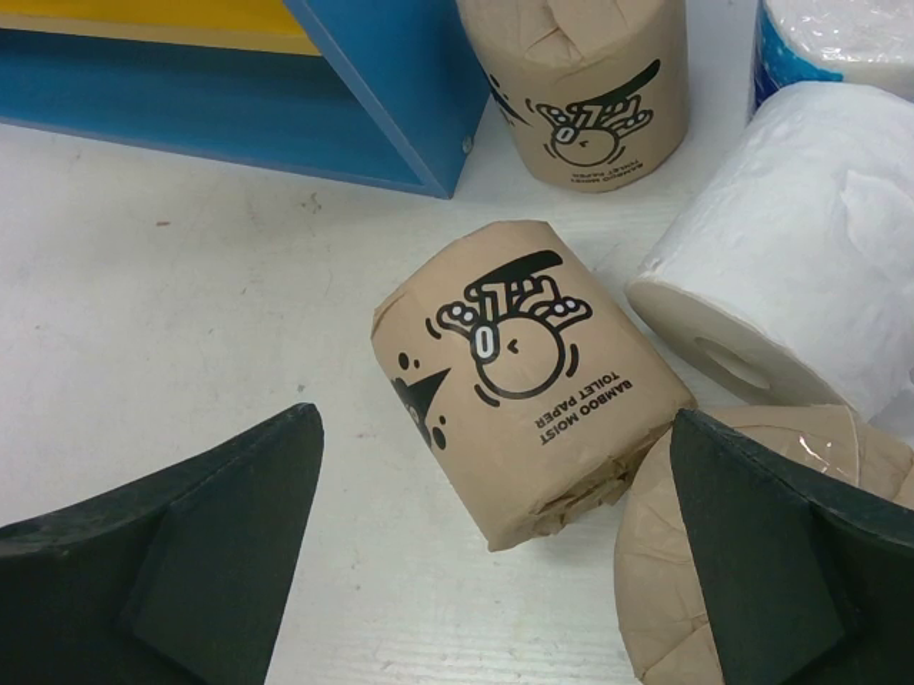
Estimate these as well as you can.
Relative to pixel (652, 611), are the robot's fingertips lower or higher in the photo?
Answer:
In the photo, the robot's fingertips appear higher than pixel (652, 611).
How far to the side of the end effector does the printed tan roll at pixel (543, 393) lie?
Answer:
Roughly 1.7 cm to the right.
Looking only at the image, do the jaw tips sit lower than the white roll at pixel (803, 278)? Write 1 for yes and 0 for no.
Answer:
1.
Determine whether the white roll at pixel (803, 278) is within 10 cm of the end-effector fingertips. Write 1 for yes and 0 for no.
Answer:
0
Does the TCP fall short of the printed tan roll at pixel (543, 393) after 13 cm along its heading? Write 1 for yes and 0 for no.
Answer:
0
